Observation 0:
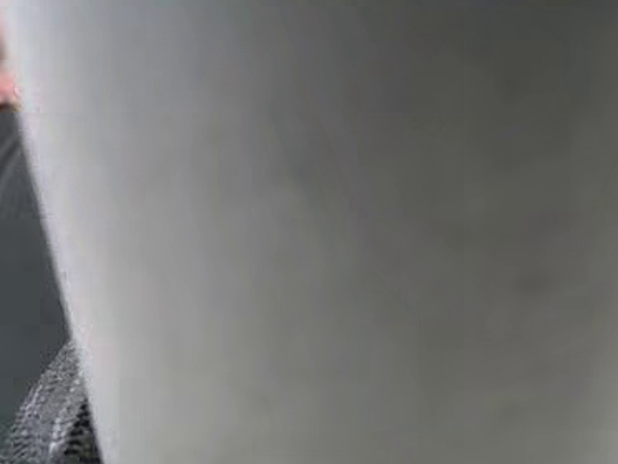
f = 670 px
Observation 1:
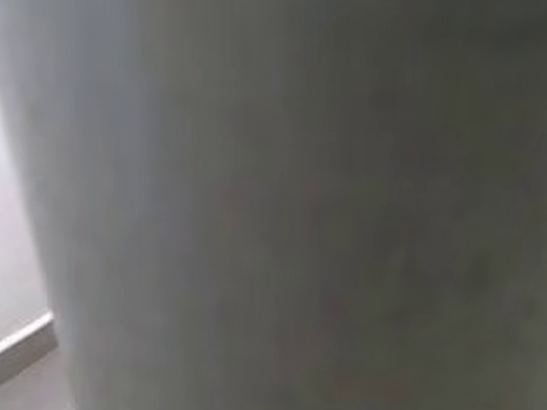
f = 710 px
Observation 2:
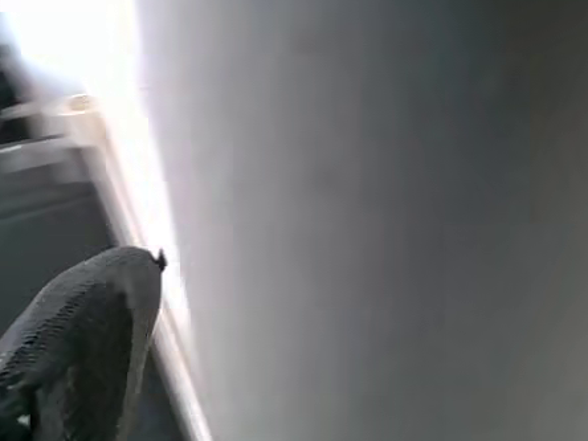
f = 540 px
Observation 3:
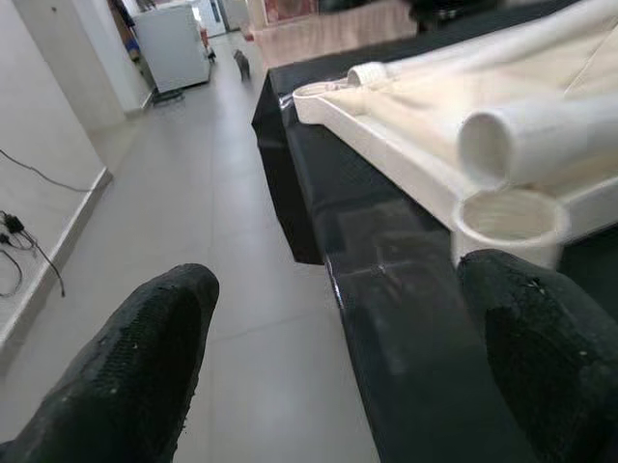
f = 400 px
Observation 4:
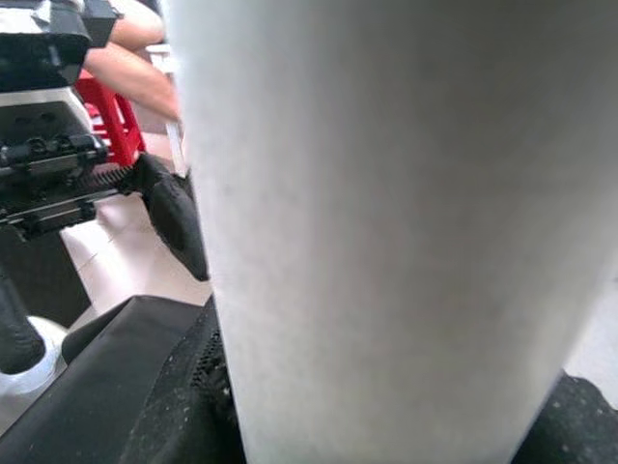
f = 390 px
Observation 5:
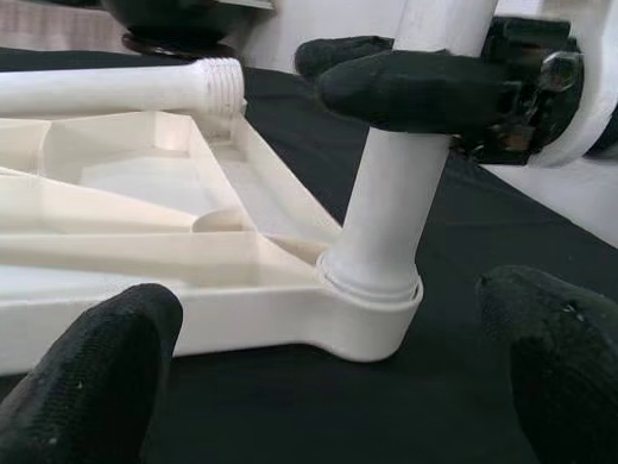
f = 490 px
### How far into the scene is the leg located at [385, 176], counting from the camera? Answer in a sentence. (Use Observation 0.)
From where the picture was taken, the leg located at [385, 176] is about 4.6 cm away.

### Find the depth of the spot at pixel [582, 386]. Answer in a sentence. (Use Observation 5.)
In camera coordinates, the spot at pixel [582, 386] has a depth of 6.6 cm.

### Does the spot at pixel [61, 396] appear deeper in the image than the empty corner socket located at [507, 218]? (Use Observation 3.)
no

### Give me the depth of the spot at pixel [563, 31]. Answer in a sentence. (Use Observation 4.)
Relative to the camera, the spot at pixel [563, 31] sits at a depth of 3.6 cm.

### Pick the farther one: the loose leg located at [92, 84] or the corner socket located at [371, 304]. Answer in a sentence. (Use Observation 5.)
When the loose leg located at [92, 84] and the corner socket located at [371, 304] are compared by camera distance, the farther is the loose leg.

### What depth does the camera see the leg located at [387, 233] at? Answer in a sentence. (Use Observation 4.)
By my estimate, the leg located at [387, 233] is 4.4 cm from the camera.

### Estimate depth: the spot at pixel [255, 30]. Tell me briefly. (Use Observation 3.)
The depth of the spot at pixel [255, 30] is 123.2 cm.

